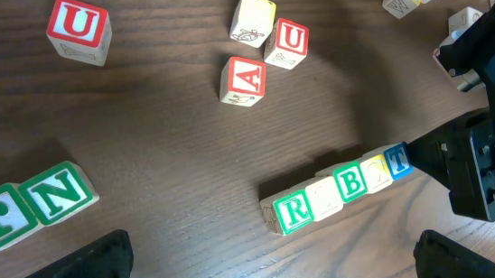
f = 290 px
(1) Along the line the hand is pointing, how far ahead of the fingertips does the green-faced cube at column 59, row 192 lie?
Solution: 7.2 centimetres
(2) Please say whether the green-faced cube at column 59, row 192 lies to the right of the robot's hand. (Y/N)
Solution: N
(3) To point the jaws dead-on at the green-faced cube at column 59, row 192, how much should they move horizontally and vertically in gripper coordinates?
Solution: left by 12.6 centimetres / down by 3.0 centimetres
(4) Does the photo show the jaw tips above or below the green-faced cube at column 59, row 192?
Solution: below
